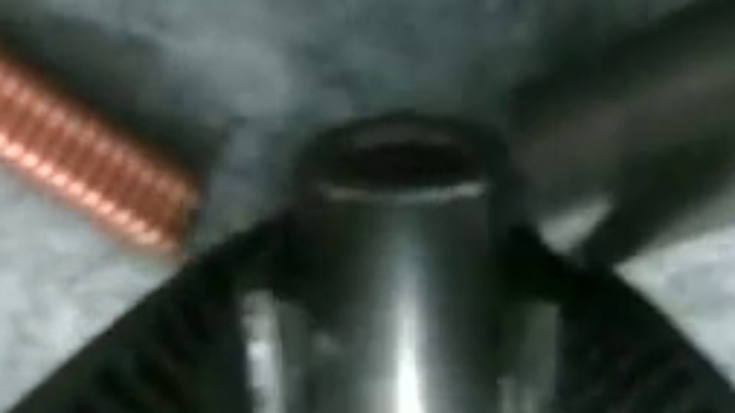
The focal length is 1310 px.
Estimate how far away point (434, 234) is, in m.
0.105
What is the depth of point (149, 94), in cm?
10.7
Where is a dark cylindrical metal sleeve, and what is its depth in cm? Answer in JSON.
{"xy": [399, 225], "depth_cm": 10.4}
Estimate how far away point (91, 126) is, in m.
0.104
